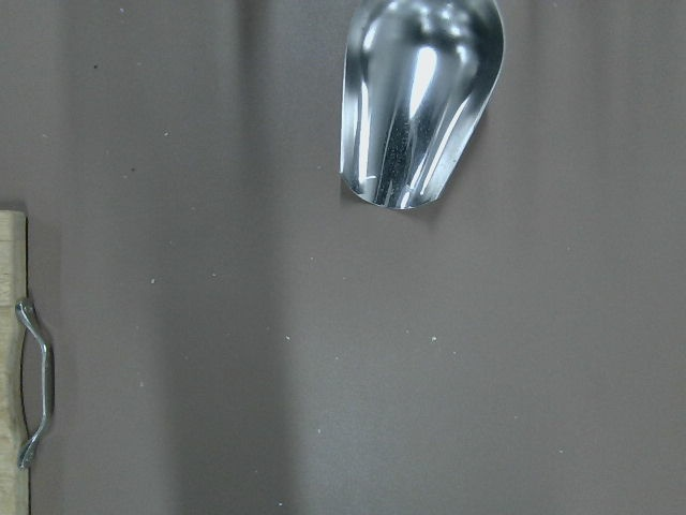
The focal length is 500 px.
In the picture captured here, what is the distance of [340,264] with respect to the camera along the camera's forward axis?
0.347 meters

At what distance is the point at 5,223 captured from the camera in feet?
1.091

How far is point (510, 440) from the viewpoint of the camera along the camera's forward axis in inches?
13.72

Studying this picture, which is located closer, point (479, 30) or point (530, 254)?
point (479, 30)

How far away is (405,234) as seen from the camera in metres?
0.346

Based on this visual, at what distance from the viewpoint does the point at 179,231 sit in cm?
34.7

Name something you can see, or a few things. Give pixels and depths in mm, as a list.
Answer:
- metal scoop [420,98]: 320 mm

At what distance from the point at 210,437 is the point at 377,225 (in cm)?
19.0

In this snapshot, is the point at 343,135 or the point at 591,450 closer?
the point at 343,135

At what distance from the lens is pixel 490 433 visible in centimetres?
34.8

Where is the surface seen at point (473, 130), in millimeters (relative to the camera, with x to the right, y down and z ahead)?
(84, -82, 323)

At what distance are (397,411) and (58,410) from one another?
0.240 metres

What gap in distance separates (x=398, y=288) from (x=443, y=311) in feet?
0.116

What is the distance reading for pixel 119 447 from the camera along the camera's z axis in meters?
0.352

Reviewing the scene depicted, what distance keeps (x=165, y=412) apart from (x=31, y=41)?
27.7cm

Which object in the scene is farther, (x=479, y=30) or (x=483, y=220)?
(x=483, y=220)

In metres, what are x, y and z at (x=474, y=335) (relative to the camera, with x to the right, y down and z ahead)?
(0.091, 0.055, 0.347)

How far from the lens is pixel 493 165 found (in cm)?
34.3
